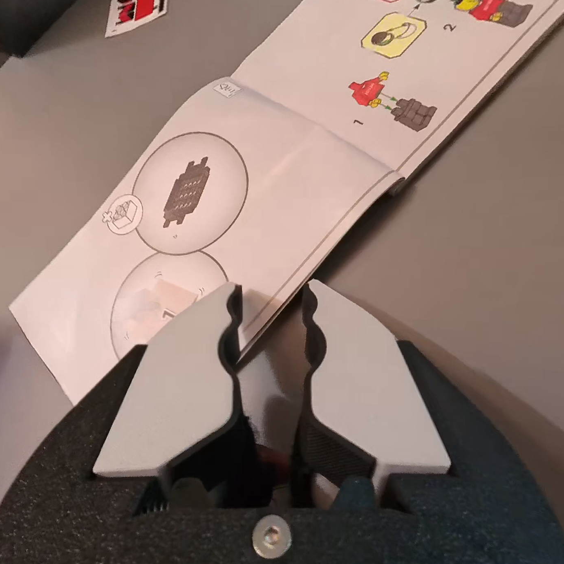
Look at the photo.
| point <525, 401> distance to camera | 11.2 centimetres |
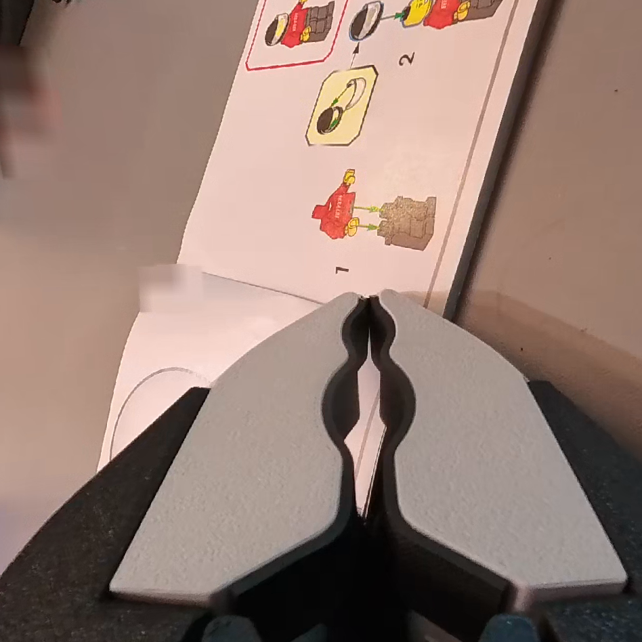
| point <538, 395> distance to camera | 8.9 centimetres |
